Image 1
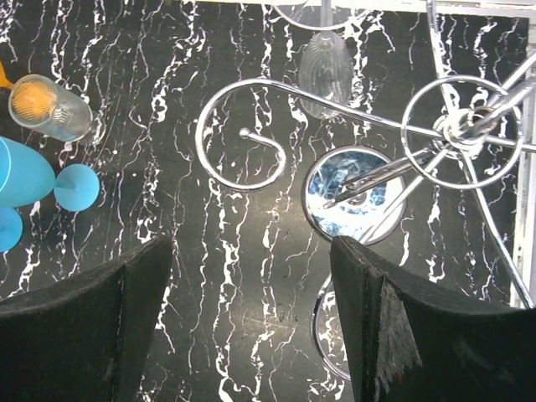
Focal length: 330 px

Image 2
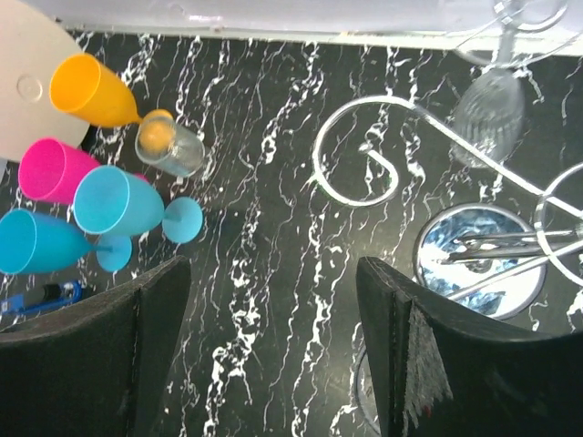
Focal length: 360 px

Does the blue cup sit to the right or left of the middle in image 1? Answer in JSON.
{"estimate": "left"}
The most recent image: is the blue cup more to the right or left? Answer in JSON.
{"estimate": "left"}
